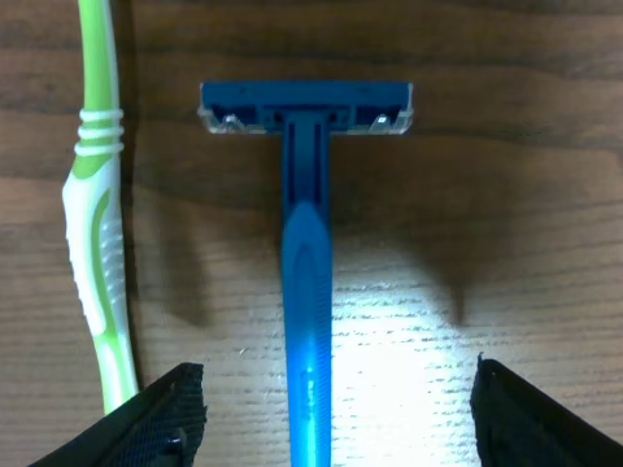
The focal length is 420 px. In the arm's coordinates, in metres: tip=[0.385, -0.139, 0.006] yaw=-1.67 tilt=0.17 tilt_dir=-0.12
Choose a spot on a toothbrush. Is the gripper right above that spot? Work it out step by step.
Toothbrush: at (94, 182)
Going straight down, the gripper lands at: (324, 383)
Offset right in the picture ≈ -0.048 m
Offset up in the picture ≈ 0.045 m
Picture right, in the arm's axes = (cos(yaw), sin(yaw)) = (cos(-1.67), sin(-1.67)) = (-0.099, -0.995)
Picture up, in the arm's axes = (-sin(yaw), cos(yaw)) = (0.995, -0.099)
Move = offset right · picture right + offset up · picture up = -0.048 · (-0.099, -0.995) + 0.045 · (0.995, -0.099) = (0.050, 0.043) m
New position = tip + move = (0.385, -0.139) + (0.050, 0.043) = (0.435, -0.096) m
Length of the move = √(0.050² + 0.043²) = 0.066 m
Lined up (within 0.02 m)? 0.066 ≥ 0.02, so no
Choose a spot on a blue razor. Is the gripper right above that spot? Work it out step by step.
Blue razor: at (301, 110)
Going straight down, the gripper lands at: (324, 383)
Offset right in the picture ≈ -0.005 m
Offset up in the picture ≈ 0.059 m
Picture right, in the arm's axes = (cos(yaw), sin(yaw)) = (cos(-1.67), sin(-1.67)) = (-0.099, -0.995)
Picture up, in the arm's axes = (-sin(yaw), cos(yaw)) = (0.995, -0.099)
Move = offset right · picture right + offset up · picture up = -0.005 · (-0.099, -0.995) + 0.059 · (0.995, -0.099) = (0.059, -0.001) m
New position = tip + move = (0.385, -0.139) + (0.059, -0.001) = (0.444, -0.140) m
Length of the move = √(0.059² + (-0.001)²) = 0.059 m
Lined up (within 0.02 m)? 0.059 ≥ 0.02, so no
